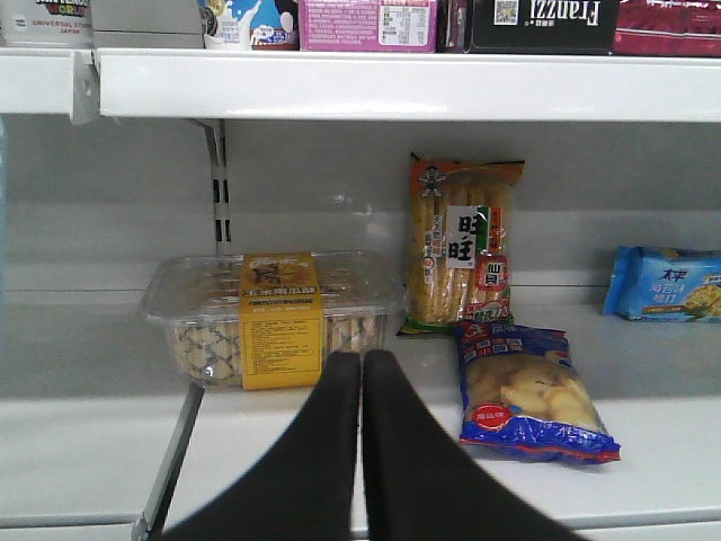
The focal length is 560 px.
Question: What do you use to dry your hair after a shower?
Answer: A towel or hair dryer

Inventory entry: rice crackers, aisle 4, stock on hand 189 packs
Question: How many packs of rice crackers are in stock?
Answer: There are 189 packs of rice crackers in stock.

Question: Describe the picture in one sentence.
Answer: A few packaged snacks sit on a white shelf, seen from behind a dark gripper.

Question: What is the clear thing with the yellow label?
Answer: It is a clear plastic container of packaged food.

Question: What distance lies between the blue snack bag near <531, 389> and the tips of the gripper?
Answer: Roughly 39.2 centimetres

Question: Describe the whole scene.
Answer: A white shelf holds a clear plastic food container with a yellow label and several bagged snacks. More boxes and packages stand on the shelf above. Dark gripper fingers reach up from the bottom of the view.

